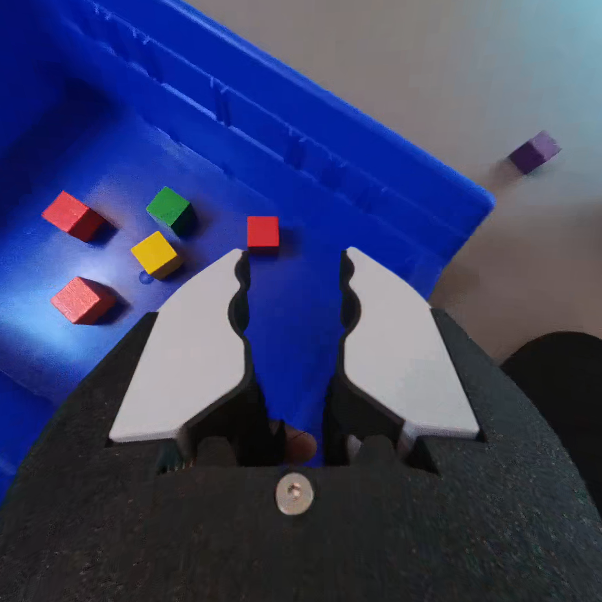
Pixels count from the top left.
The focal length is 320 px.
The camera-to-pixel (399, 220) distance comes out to 6.4 inches.
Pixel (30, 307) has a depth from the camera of 7.7 inches.
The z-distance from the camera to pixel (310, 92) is 4.8 inches.
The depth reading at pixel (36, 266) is 7.8 inches.
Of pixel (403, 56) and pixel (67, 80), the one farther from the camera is pixel (403, 56).
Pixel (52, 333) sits 7.7 inches from the camera.
